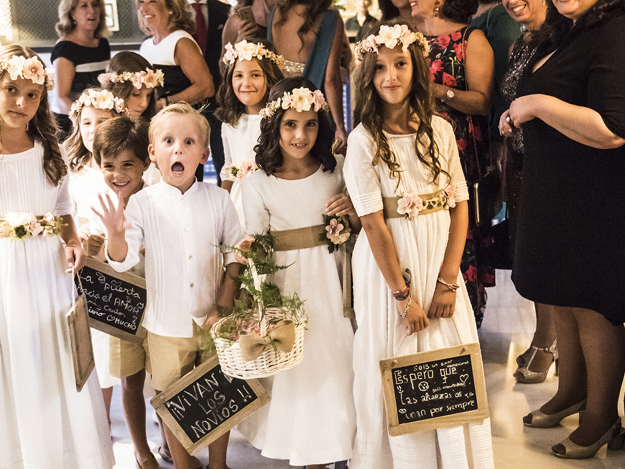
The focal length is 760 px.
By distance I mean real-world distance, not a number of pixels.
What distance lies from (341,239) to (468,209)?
1093 millimetres

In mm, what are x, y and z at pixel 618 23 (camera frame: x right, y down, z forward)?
(1040, -715, 2568)

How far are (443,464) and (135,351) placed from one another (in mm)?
1178

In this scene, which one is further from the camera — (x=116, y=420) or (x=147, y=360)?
(x=116, y=420)

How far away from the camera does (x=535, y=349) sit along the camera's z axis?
384 cm

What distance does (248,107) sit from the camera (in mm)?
3354

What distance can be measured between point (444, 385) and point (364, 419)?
0.33 metres

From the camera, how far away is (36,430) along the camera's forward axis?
2512 millimetres

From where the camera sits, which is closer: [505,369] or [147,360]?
[147,360]

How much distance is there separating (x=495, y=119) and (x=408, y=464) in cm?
203

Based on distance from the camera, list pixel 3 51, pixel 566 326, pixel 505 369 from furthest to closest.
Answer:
pixel 505 369
pixel 566 326
pixel 3 51

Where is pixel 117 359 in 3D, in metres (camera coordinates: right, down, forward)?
(-0.71, 0.46, 2.77)

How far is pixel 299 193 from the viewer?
8.69 ft

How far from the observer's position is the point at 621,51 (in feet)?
8.37

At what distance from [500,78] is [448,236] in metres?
1.54

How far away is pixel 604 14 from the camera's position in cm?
259

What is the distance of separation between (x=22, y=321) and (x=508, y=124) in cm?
193

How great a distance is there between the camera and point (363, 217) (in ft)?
8.21

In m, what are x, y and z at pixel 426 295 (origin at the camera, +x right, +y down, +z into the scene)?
(0.39, 0.21, 2.56)

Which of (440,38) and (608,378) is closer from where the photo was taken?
(608,378)

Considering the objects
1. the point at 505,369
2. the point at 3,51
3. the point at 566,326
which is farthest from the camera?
the point at 505,369

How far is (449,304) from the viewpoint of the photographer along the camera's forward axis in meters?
2.53

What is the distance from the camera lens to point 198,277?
8.46 feet
